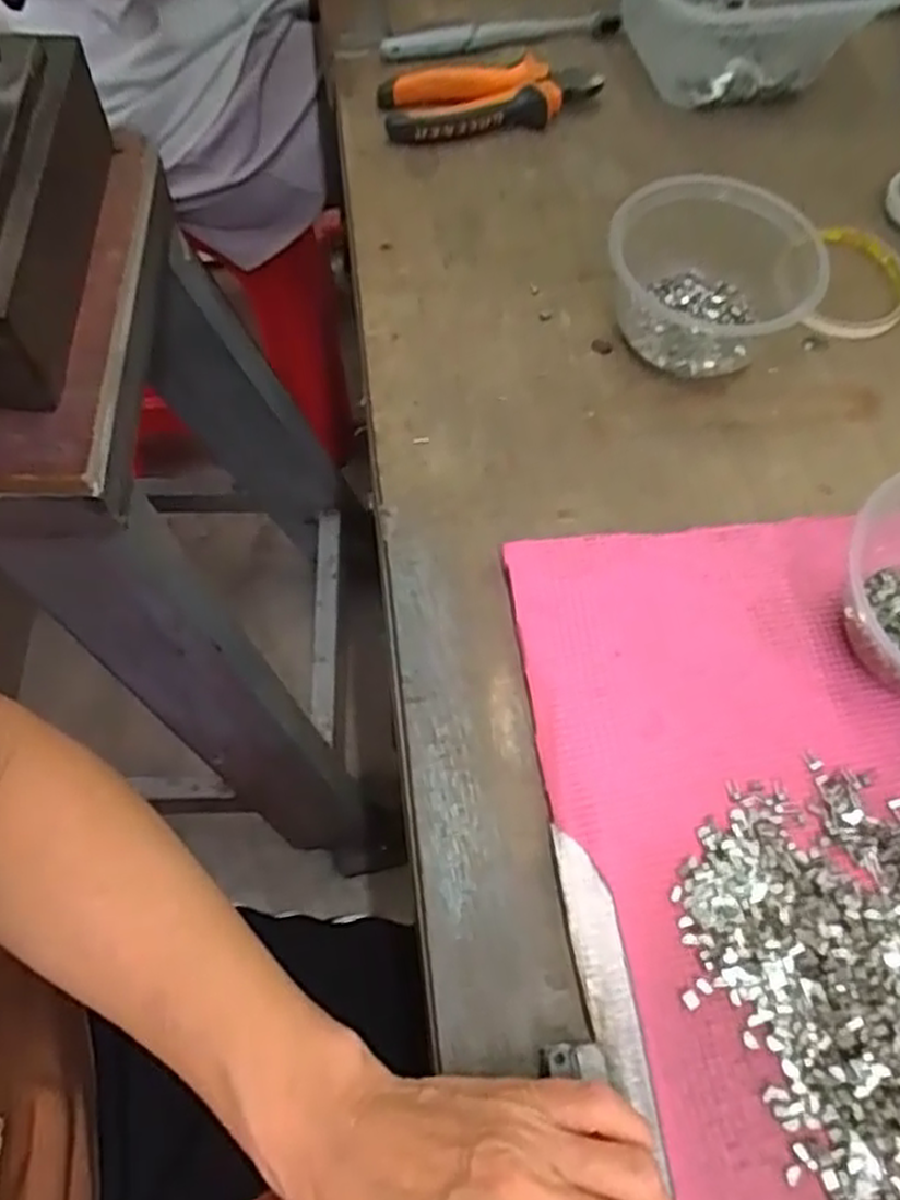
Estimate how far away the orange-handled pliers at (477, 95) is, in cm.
58.8
